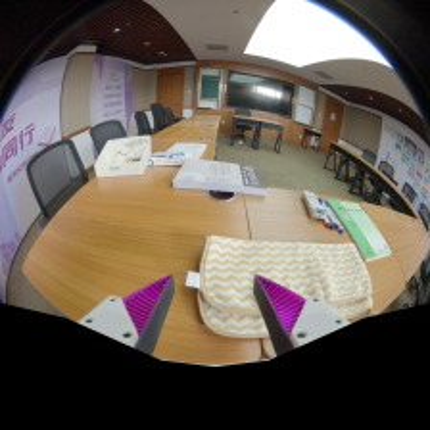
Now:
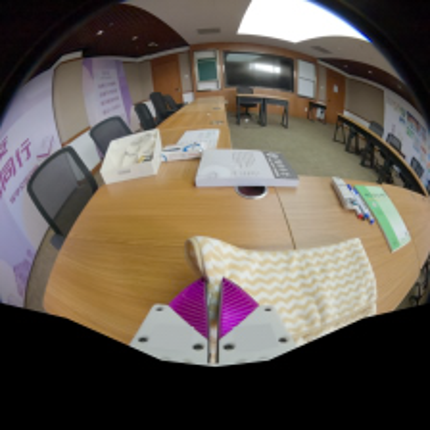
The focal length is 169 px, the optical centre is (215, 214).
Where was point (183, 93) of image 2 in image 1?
[183, 108]
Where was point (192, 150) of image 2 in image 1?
[177, 158]
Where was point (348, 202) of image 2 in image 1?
[315, 212]
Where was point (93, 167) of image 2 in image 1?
[88, 166]
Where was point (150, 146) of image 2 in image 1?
[141, 150]
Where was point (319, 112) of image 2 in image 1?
[314, 139]
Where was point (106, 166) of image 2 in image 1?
[100, 161]
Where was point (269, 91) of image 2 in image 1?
[267, 115]
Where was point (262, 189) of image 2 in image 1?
[231, 194]
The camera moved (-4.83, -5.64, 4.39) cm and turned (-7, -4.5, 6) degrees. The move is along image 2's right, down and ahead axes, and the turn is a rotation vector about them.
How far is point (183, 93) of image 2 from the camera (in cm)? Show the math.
Match in image 1: (183, 108)
Lens distortion: too large to triangulate
Estimated depth ≈ 424.2 cm
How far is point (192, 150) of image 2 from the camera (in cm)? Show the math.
Match in image 1: (177, 158)
Lens distortion: small
Without the rotation = (177, 158) rotated by (7, 4.5, -6) degrees = (182, 139)
Disparity in y = 139 - 150 = -11 px
Pixels from centre = 139 - 214 = -75 px
Depth = (focal length * move down - pixels from centre * move ahead) / disparity = (169 * (-5.64) - (-75) * 4.39) / (-11) = (-953.16 - (-329.25)) / (-11) = -623.91 / (-11) = 56.7 cm
